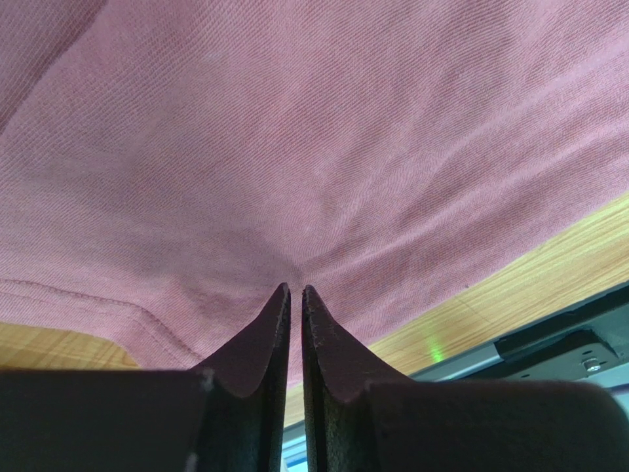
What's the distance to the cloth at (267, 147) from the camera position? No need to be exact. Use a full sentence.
The cloth at (267, 147) appears at a camera distance of 10 centimeters.
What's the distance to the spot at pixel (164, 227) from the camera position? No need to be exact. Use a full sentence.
The spot at pixel (164, 227) appears at a camera distance of 12 centimeters.
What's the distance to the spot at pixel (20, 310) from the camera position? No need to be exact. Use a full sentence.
The spot at pixel (20, 310) appears at a camera distance of 12 centimeters.
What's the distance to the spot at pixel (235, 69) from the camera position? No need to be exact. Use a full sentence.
The spot at pixel (235, 69) appears at a camera distance of 8 centimeters.
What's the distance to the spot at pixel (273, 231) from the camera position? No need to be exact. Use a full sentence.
The spot at pixel (273, 231) appears at a camera distance of 13 centimeters.
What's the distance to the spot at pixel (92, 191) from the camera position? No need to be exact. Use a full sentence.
The spot at pixel (92, 191) appears at a camera distance of 10 centimeters.
